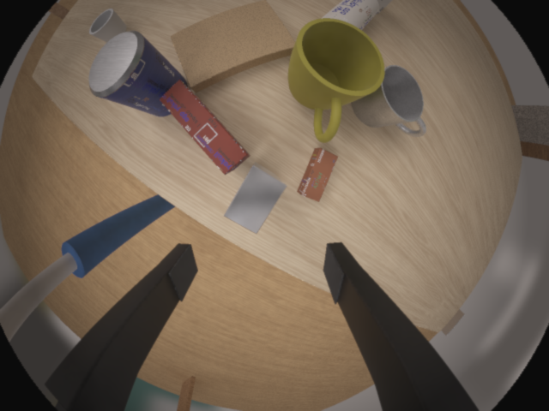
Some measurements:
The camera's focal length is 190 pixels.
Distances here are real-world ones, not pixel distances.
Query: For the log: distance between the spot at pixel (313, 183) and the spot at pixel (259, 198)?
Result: 102 mm.
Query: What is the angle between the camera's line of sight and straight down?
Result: 16 degrees.
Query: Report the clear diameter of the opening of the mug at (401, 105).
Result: 68 mm.
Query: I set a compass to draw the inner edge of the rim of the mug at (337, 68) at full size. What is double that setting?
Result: 80 mm.
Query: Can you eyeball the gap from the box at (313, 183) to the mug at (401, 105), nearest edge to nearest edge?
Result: 72 mm.
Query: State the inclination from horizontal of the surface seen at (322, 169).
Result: 0 degrees.
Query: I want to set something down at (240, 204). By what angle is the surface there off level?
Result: 0 degrees.
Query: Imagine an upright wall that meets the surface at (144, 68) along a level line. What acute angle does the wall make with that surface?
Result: 0 degrees.
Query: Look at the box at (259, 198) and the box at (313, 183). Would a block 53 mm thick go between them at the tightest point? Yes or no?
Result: No.
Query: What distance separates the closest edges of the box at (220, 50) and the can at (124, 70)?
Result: 5 mm.
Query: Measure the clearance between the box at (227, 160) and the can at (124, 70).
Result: 9 mm.
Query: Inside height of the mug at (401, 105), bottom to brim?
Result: 71 mm.
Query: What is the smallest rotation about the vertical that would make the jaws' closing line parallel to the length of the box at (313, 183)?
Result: 67 degrees.
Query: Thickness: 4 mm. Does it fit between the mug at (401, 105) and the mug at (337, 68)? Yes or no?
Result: Yes.
